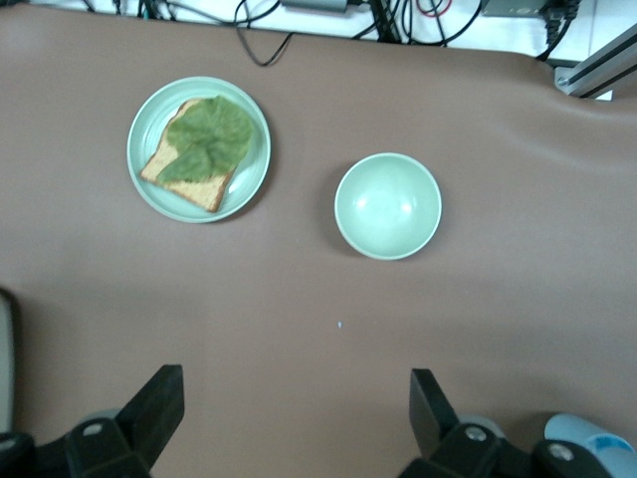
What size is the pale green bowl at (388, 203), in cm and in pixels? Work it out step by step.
Real size ~ 13.8 cm
Opposite edges: (388, 152), (388, 259)
Apparent size = 259 - 152 = 107 px
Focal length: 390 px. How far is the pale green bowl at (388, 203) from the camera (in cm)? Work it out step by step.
Distance = focal length * real size / apparent size = 390 * 13.8 / 107 = 50.3 cm
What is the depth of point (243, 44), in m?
0.552
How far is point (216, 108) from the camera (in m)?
0.522
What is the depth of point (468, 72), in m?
0.543
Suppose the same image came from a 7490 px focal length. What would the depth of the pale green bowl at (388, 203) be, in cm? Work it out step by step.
Distance = focal length * real size / apparent size = 7490 * 13.8 / 107 = 966.0 cm
